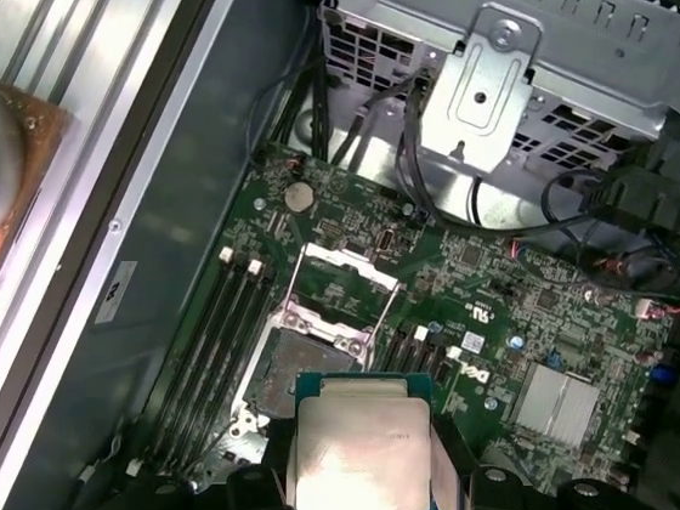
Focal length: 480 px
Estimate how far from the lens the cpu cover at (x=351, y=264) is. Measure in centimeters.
32 centimeters
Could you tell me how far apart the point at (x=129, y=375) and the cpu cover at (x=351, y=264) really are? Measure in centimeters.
15 centimeters
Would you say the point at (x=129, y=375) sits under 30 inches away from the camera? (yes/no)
yes
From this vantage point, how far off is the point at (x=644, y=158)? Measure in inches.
10 inches
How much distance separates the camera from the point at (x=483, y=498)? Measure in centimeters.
10 centimeters
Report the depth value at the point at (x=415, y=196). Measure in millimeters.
335 millimeters
